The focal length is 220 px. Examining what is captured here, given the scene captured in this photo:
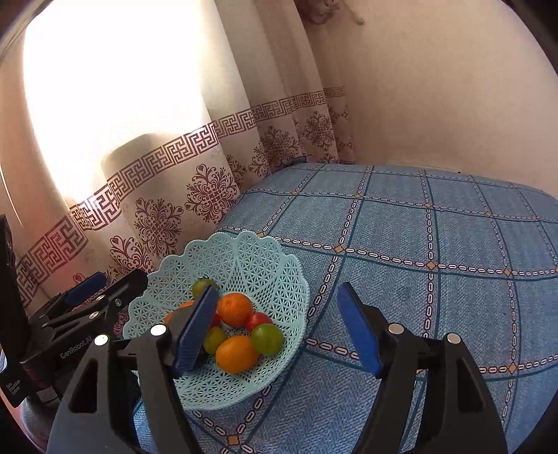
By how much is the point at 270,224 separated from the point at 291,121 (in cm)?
37.0

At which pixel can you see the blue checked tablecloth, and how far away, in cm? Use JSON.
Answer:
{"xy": [419, 226], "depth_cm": 26.8}

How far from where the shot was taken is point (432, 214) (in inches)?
10.90

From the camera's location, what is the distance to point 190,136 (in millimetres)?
358

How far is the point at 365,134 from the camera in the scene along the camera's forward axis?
95.0cm

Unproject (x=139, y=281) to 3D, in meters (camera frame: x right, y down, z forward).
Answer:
(-0.107, 0.040, 0.140)

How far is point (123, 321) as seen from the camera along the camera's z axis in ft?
0.81

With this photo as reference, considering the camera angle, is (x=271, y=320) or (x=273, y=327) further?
(x=271, y=320)

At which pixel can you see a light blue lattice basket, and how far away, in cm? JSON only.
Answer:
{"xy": [279, 275], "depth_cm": 23.7}

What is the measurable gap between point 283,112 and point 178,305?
540 mm

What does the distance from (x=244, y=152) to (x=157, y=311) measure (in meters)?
0.40

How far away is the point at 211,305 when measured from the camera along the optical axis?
0.332 ft

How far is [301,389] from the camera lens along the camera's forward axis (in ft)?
0.51

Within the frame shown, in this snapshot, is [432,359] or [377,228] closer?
[432,359]

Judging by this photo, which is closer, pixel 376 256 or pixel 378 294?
pixel 378 294

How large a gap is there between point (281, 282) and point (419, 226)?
8.60 inches

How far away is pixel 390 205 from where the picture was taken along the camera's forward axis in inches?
12.52

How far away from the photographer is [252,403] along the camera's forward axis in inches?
6.02

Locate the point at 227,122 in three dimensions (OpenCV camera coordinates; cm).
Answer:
(-11.7, -25.4, 45.2)
